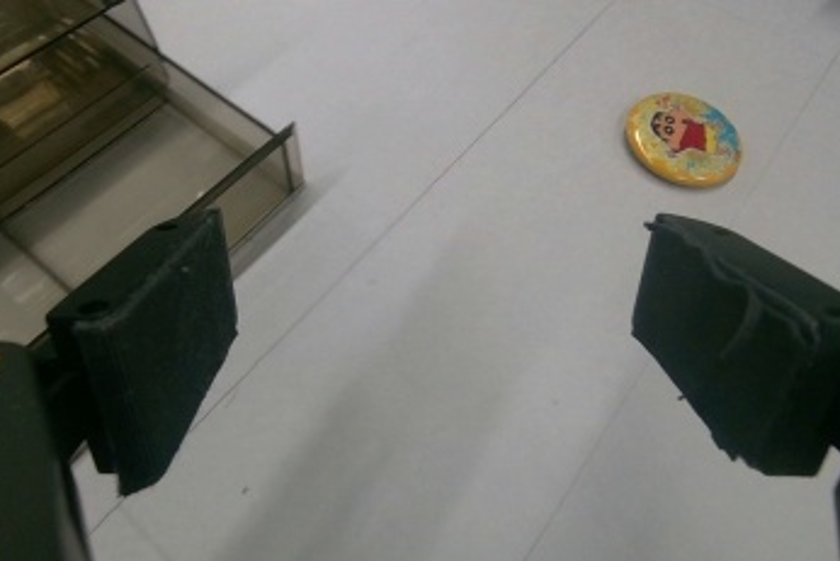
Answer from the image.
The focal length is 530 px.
> would the round badge seen at (680, 134) be more than 10 cm across
True or false?
False
